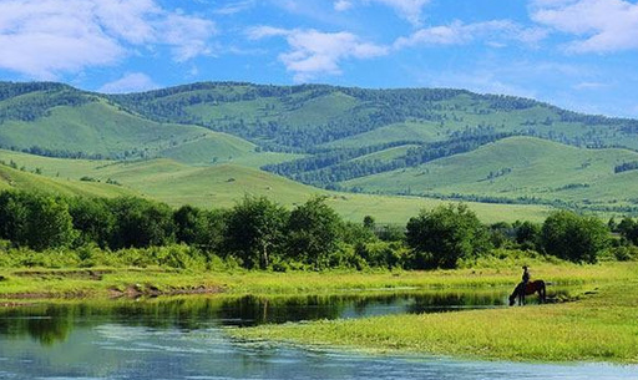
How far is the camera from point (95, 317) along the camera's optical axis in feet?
260

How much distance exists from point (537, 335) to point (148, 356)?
2210cm

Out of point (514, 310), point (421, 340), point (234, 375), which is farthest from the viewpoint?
point (514, 310)

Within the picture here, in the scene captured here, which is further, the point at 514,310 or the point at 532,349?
the point at 514,310

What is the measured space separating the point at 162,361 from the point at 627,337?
2577 centimetres

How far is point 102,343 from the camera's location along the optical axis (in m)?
61.1

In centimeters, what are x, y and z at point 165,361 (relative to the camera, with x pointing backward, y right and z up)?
(-5310, -797, -890)

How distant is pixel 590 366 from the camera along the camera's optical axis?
49.8m

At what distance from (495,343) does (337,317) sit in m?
23.7

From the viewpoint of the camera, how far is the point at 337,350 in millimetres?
57857

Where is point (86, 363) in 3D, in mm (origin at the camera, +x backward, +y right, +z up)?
(-52350, -11847, -8829)

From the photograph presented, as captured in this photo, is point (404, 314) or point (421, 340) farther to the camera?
point (404, 314)

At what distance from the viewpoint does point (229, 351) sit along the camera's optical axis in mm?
57461

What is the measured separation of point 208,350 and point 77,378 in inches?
458

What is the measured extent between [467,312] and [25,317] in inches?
1306

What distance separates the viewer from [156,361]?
5304 cm

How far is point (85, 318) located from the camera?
77739mm

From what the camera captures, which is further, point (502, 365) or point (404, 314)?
point (404, 314)

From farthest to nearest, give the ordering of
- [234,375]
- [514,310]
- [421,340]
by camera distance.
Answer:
[514,310]
[421,340]
[234,375]

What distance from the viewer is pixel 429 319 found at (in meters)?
69.2

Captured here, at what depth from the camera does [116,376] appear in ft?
158

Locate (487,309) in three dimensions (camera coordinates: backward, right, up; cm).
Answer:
(-7895, 1310, -928)

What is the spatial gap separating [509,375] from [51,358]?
24.0m
